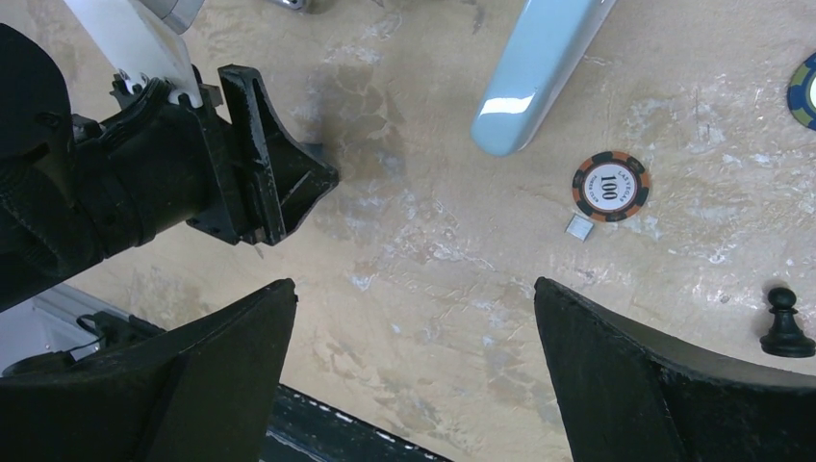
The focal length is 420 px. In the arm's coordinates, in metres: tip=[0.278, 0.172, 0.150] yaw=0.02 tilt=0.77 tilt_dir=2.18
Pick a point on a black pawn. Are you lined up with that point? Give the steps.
Black pawn: pixel (785, 323)
Spot straight below the gripper: (515, 239)
Error right in the picture ≈ 0.139 m
Error up in the picture ≈ -0.027 m
Picture right, in the arm's axes = (cos(yaw), sin(yaw)) = (cos(0.02), sin(0.02)) = (1.000, 0.020)
Picture up, in the arm's axes = (-sin(yaw), cos(yaw)) = (-0.020, 1.000)
Move = error right × picture right + error up × picture up = 0.139 × (1.000, 0.020) + (-0.027) × (-0.020, 1.000) = (0.140, -0.024) m
New position = tip + move = (0.278, 0.172) + (0.140, -0.024) = (0.418, 0.148) m
Distance to move = √(0.140² + (-0.024)²) = 0.142 m
Lined up (within 0.02 m)? 0.142 ≥ 0.02, so no
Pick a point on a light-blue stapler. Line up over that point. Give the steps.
Light-blue stapler: pixel (539, 67)
Spot straight below the gripper: (515, 239)
Error right in the picture ≈ 0.022 m
Error up in the picture ≈ 0.095 m
Picture right, in the arm's axes = (cos(yaw), sin(yaw)) = (cos(0.02), sin(0.02)) = (1.000, 0.020)
Picture up, in the arm's axes = (-sin(yaw), cos(yaw)) = (-0.020, 1.000)
Move = error right × picture right + error up × picture up = 0.022 × (1.000, 0.020) + 0.095 × (-0.020, 1.000) = (0.020, 0.095) m
New position = tip + move = (0.278, 0.172) + (0.020, 0.095) = (0.298, 0.267) m
Distance to move = √(0.020² + 0.095²) = 0.097 m
Lined up already (within 0.02 m)? 0.097 ≥ 0.02, so no
